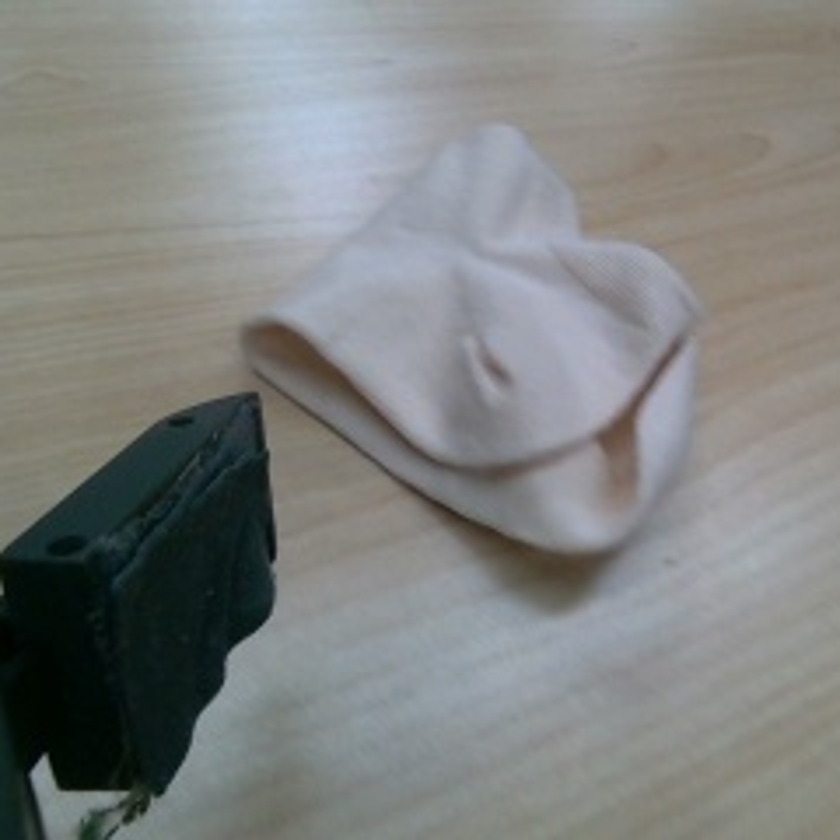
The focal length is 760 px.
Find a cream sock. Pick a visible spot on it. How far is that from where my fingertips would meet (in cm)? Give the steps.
Where the fingertips would meet: pixel (583, 463), depth ≈ 11.2 cm
Cream sock: pixel (481, 341), depth ≈ 15.4 cm
Ahead = object depth - fingertip depth = 15.4 - 11.2 = 4.2 cm
Right of the fingertips ≈ -1.7 cm
Down from the fingertips ≈ -2.2 cm
Distance = √(ahead² + right² + down²) = √(4.2² + (-1.7)² + (-2.2)²) = 5.0 cm
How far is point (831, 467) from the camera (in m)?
0.180
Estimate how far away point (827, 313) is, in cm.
21.4
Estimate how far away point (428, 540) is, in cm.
14.9
